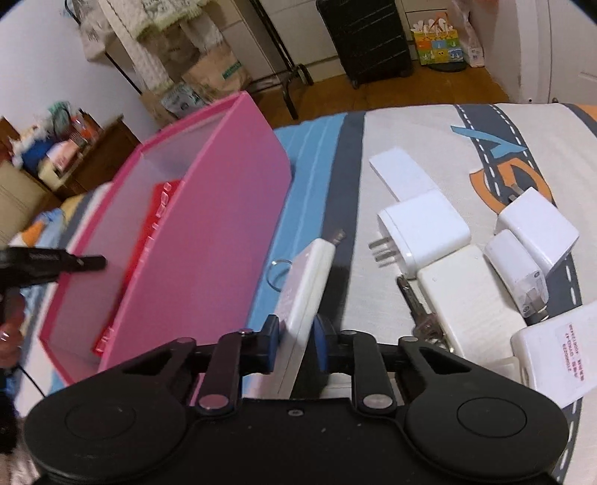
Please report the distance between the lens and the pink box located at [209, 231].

0.190 m

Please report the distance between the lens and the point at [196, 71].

1.131 m

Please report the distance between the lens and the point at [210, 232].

0.191 m

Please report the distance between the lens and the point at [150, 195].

0.360 m

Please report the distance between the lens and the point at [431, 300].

0.161 m

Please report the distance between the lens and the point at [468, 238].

0.162 m

